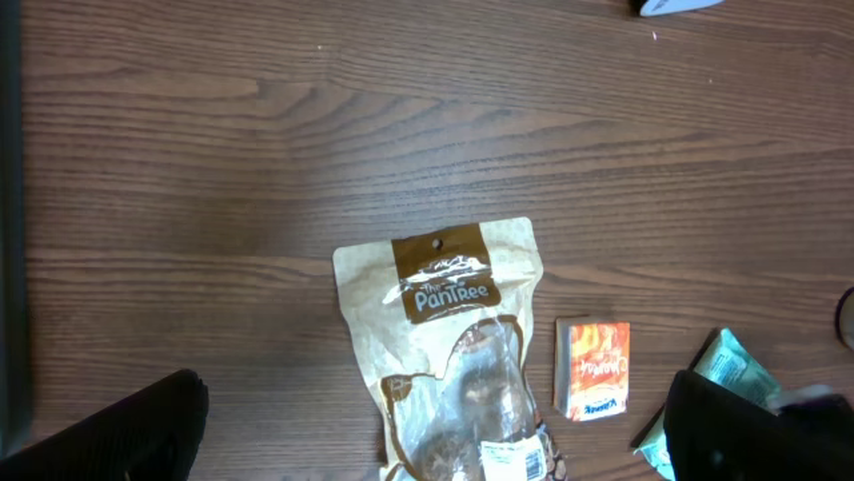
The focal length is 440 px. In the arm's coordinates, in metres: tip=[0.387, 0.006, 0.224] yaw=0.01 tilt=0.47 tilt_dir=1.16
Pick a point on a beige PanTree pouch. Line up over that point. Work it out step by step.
Beige PanTree pouch: pixel (434, 287)
Spot straight below the gripper: (365, 279)
Error right in the image ≈ 0.048 m
Error up in the image ≈ -0.005 m
Image right, in the arm's axes = (cos(yaw), sin(yaw)) = (cos(0.01), sin(0.01)) = (1.000, 0.010)
Image up, in the arm's axes = (-sin(yaw), cos(yaw)) = (-0.010, 1.000)
Move = error right × image right + error up × image up = 0.048 × (1.000, 0.010) + (-0.005) × (-0.010, 1.000) = (0.048, -0.005) m
Goal = tip + move = (0.387, 0.006) + (0.048, -0.005) = (0.435, 0.001) m
Length of the move = √(0.048² + (-0.005)²) = 0.048 m
Lined up before the move (within 0.02 m)? 0.048 ≥ 0.02, so no
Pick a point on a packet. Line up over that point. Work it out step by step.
Packet: pixel (591, 345)
Spot straight below the gripper: (365, 279)
Error right in the image ≈ 0.171 m
Error up in the image ≈ -0.052 m
Image right, in the arm's axes = (cos(yaw), sin(yaw)) = (cos(0.01), sin(0.01)) = (1.000, 0.010)
Image up, in the arm's axes = (-sin(yaw), cos(yaw)) = (-0.010, 1.000)
Move = error right × image right + error up × image up = 0.171 × (1.000, 0.010) + (-0.052) × (-0.010, 1.000) = (0.172, -0.050) m
Goal = tip + move = (0.387, 0.006) + (0.172, -0.050) = (0.559, -0.044) m
Length of the move = √(0.172² + (-0.050)²) = 0.179 m
Lined up before the move (within 0.02 m)? 0.179 ≥ 0.02, so no
